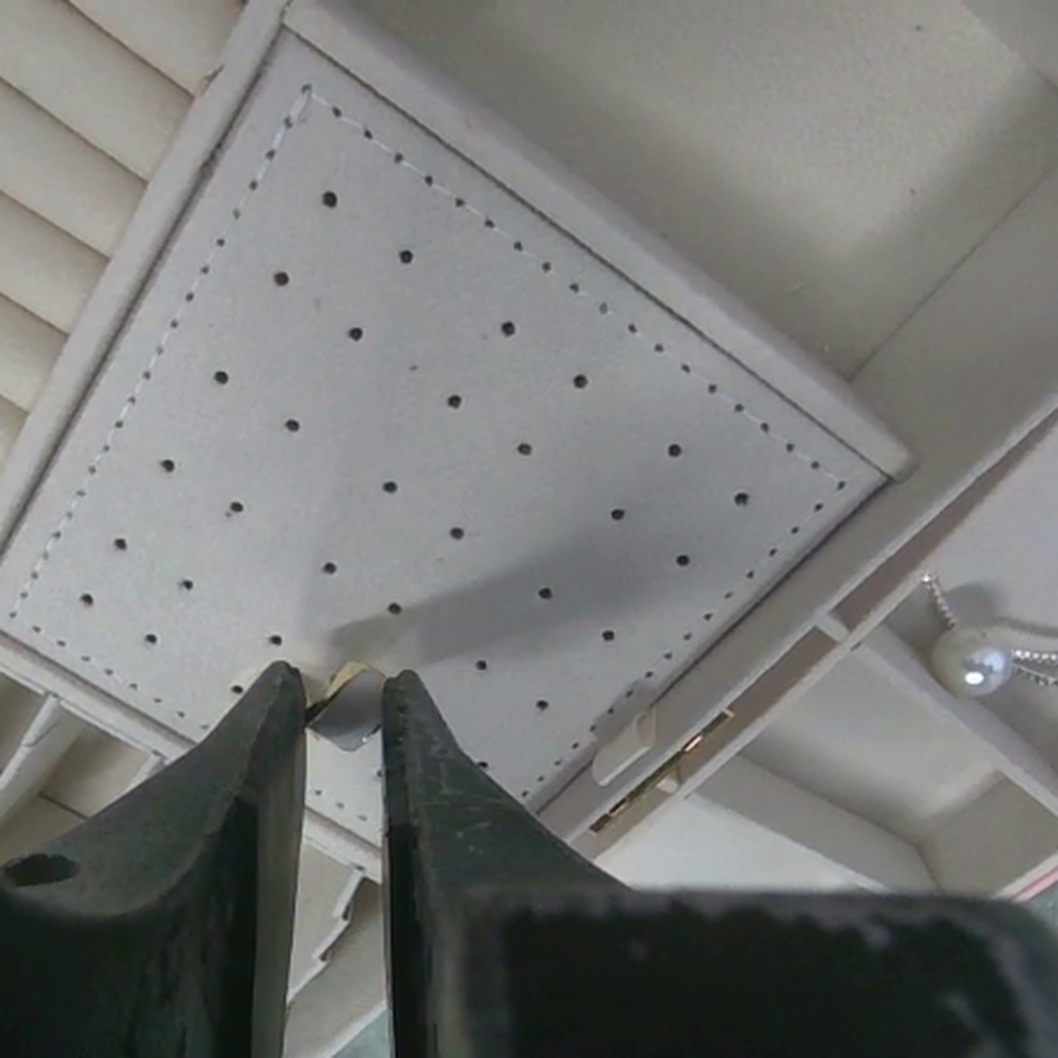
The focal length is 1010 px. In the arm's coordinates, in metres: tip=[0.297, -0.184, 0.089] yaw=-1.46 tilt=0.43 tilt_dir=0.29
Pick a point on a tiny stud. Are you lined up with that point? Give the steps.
Tiny stud: at (349, 712)
Where the gripper would land: (357, 647)
Offset right in the image: about -0.001 m
Offset up in the image: about -0.008 m
Image right, in the arm's axes = (cos(yaw), sin(yaw)) = (cos(-1.46), sin(-1.46)) = (0.111, -0.994)
Image up, in the arm's axes = (-sin(yaw), cos(yaw)) = (0.994, 0.111)
Move = offset right * image right + offset up * image up = -0.001 * (0.111, -0.994) + (-0.008) * (0.994, 0.111) = (-0.008, 0.000) m
New position = tip + move = (0.297, -0.184) + (-0.008, 0.000) = (0.289, -0.184) m
Length of the move = sqrt((-0.008)^2 + 0.000^2) = 0.008 m
Lined up (within 0.02 m)? 0.008 < 0.02, so yes
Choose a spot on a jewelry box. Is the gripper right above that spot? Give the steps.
Jewelry box: at (1012, 140)
Where the gripper would land: (357, 647)
Offset right in the image: about 0.091 m
Offset up in the image: about 0.073 m
Image right, in the arm's axes = (cos(yaw), sin(yaw)) = (cos(-1.46), sin(-1.46)) = (0.111, -0.994)
Image up, in the arm's axes = (-sin(yaw), cos(yaw)) = (0.994, 0.111)
Move = offset right * image right + offset up * image up = 0.091 * (0.111, -0.994) + 0.073 * (0.994, 0.111) = (0.083, -0.082) m
New position = tip + move = (0.297, -0.184) + (0.083, -0.082) = (0.380, -0.266) m
Length of the move = sqrt(0.083^2 + (-0.082)^2) = 0.117 m
Lined up (within 0.02 m)? 0.117 >= 0.02, so no
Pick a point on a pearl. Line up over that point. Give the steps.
Pearl: at (970, 666)
Where the gripper would land: (357, 647)
Offset right in the image: about 0.122 m
Offset up in the image: about -0.030 m
Image right, in the arm's axes = (cos(yaw), sin(yaw)) = (cos(-1.46), sin(-1.46)) = (0.111, -0.994)
Image up, in the arm's axes = (-sin(yaw), cos(yaw)) = (0.994, 0.111)
Move = offset right * image right + offset up * image up = 0.122 * (0.111, -0.994) + (-0.030) * (0.994, 0.111) = (-0.016, -0.125) m
New position = tip + move = (0.297, -0.184) + (-0.016, -0.125) = (0.281, -0.309) m
Length of the move = sqrt((-0.016)^2 + (-0.125)^2) = 0.126 m
Lined up to begin with (within 0.02 m)? 0.126 >= 0.02, so no
